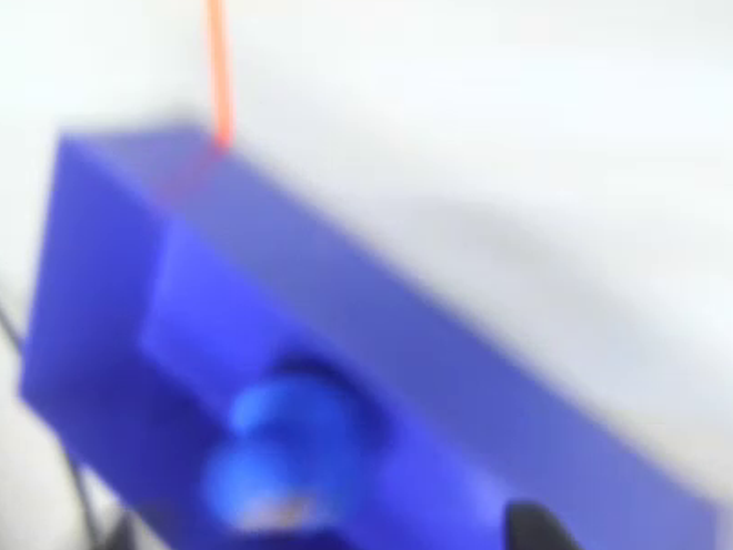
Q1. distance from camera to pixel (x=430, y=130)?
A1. Roughly 21.3 centimetres from the viewpoint.

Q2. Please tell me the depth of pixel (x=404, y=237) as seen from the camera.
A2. It's 22.0 centimetres away.

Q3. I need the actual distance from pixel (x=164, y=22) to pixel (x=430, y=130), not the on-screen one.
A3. It comes to 13.3 centimetres.

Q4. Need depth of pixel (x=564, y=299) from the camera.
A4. The depth is 19.2 centimetres.

